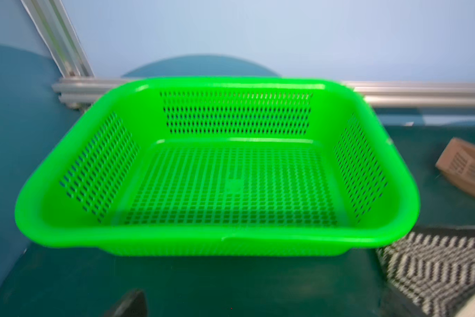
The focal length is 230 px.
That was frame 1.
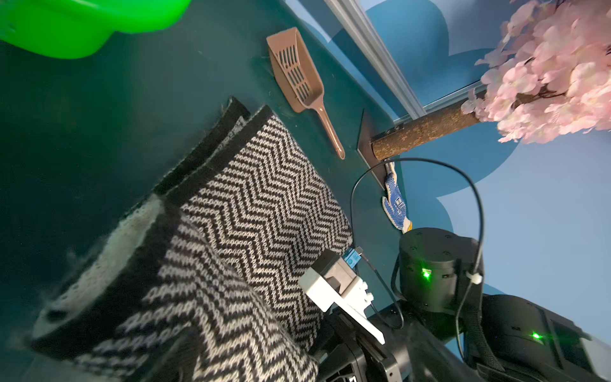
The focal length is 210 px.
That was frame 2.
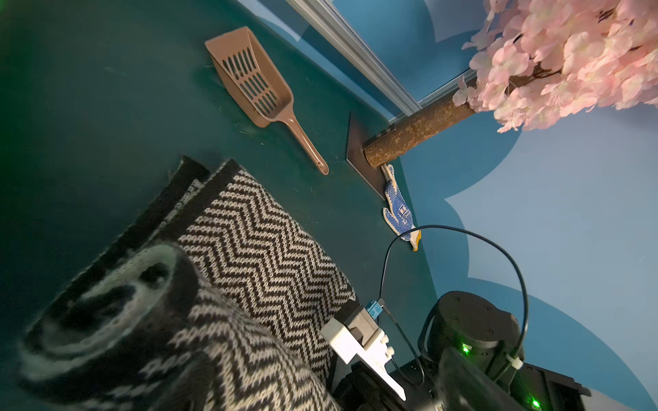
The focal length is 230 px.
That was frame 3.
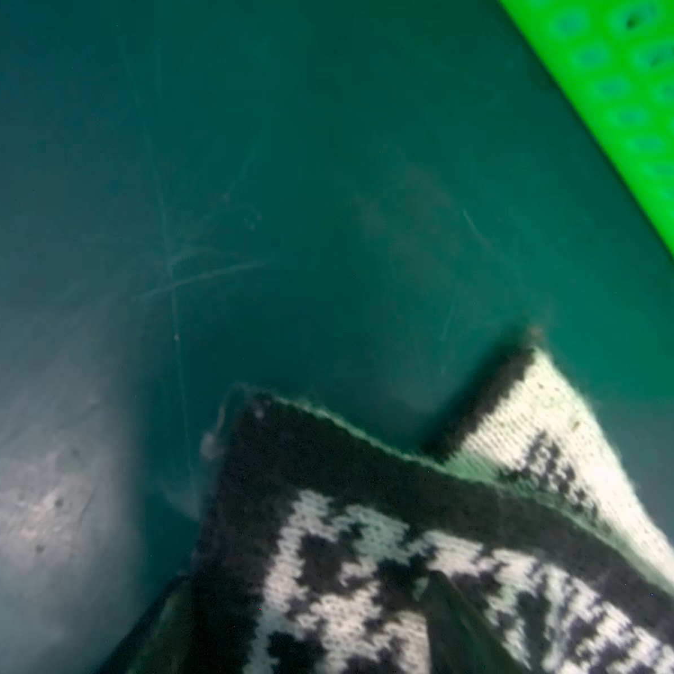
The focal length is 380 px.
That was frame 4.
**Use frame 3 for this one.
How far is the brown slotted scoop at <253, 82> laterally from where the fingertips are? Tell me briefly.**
About 3 inches left.

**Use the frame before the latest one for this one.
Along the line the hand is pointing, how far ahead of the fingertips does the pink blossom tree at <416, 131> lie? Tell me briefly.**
15 inches.

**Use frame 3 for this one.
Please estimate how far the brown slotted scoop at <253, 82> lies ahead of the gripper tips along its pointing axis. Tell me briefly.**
Approx. 10 inches.

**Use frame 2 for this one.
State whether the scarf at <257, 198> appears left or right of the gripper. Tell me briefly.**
I'm going with left.

